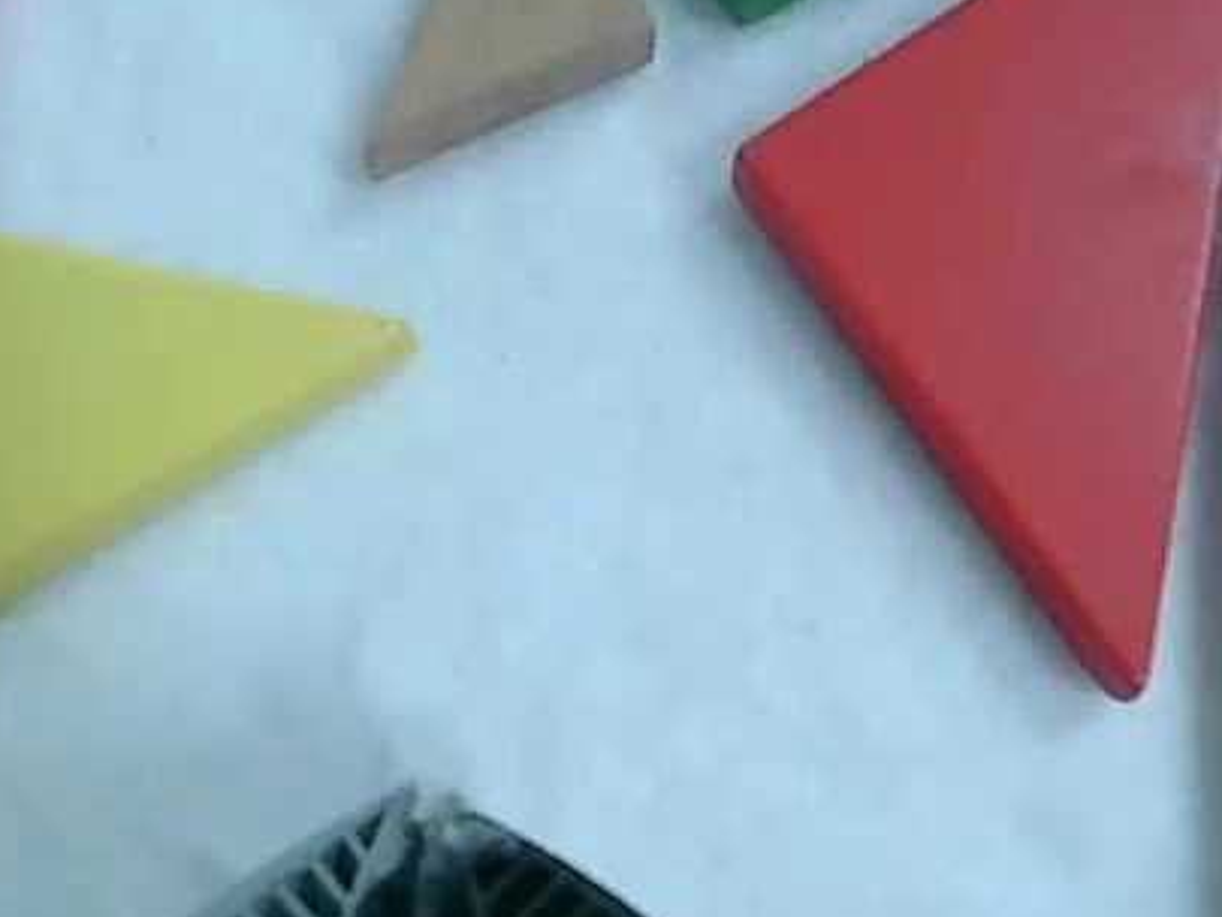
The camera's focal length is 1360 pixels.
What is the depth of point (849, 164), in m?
0.134
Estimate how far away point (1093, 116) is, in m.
0.132
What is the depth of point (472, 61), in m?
0.138
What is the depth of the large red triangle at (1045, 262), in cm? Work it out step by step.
Real size: about 4.3 cm
Edge pixels: (756, 218), (1209, 287)
Size in the image = sqrt((1209 - 756)^2 + (287 - 218)^2) = 458 px
Depth = focal length * real size / size in the image = 1360 * 4.3 / 458 = 12.8 cm
